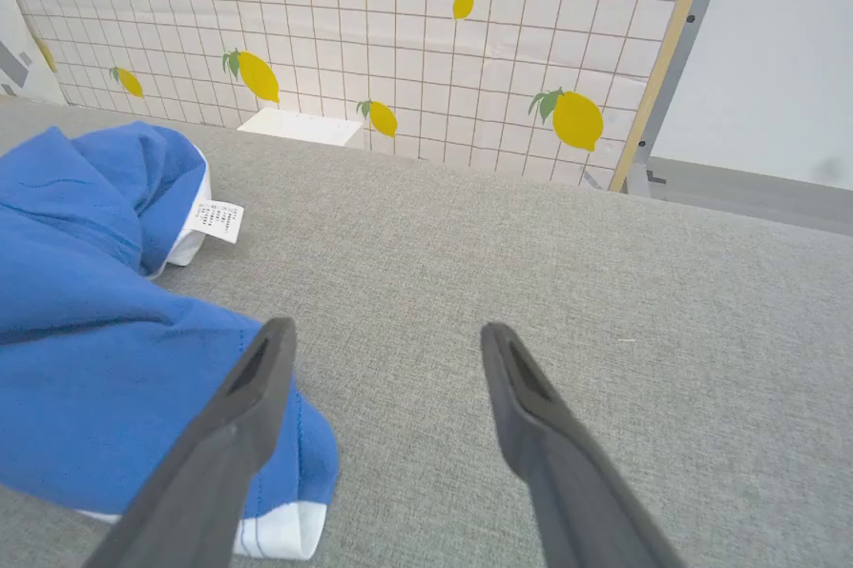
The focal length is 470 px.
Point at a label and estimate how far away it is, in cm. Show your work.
Position in the image: (216, 216)
Opposite edges: (193, 211), (240, 226)
Span in pixels = sqrt((240 - 193)**2 + (226 - 211)**2) = 49 px
Actual span ~ 2.6 cm
Depth = focal length * actual span / span in pixels = 470 * 2.6 / 49 = 24.9 cm
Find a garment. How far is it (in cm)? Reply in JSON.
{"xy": [9, 337], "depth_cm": 16.8}
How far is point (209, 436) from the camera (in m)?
0.074
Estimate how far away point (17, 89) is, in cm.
116.5
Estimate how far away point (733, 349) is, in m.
0.215
